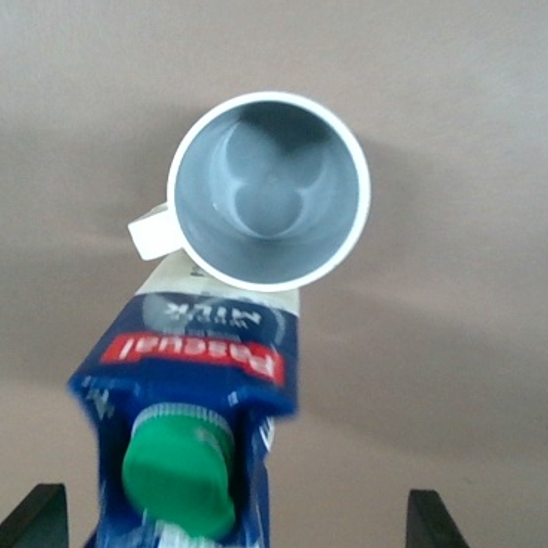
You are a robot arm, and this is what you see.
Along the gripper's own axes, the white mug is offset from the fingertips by 0 cm right, 10 cm up and 16 cm forward.
